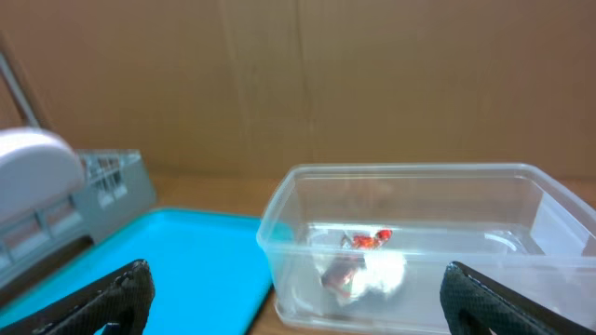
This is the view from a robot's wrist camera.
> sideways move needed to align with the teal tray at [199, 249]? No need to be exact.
15cm to the left
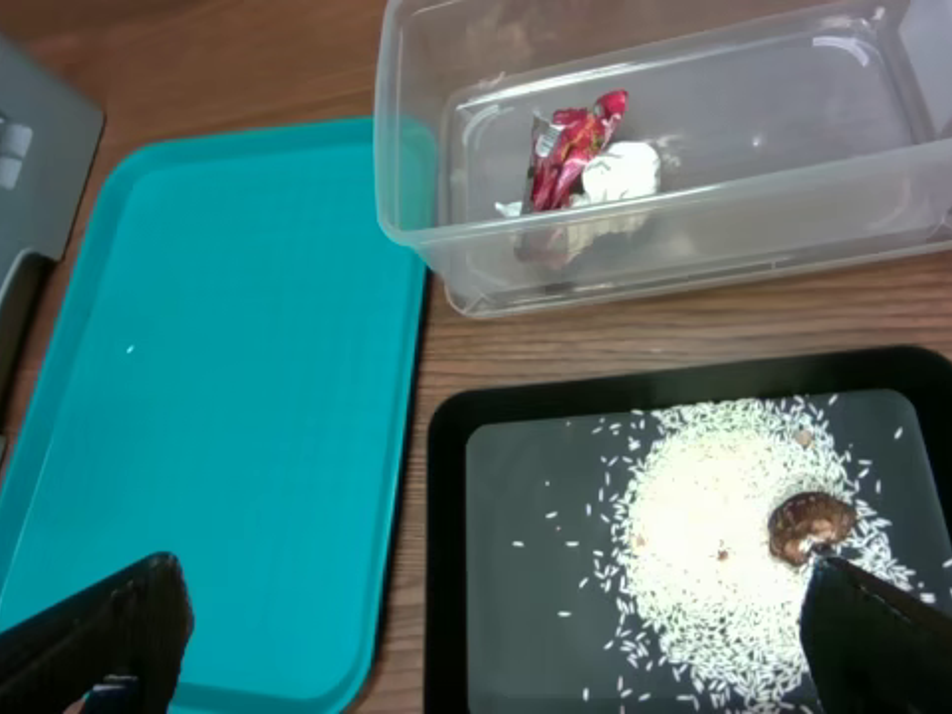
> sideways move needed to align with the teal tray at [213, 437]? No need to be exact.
20cm to the left
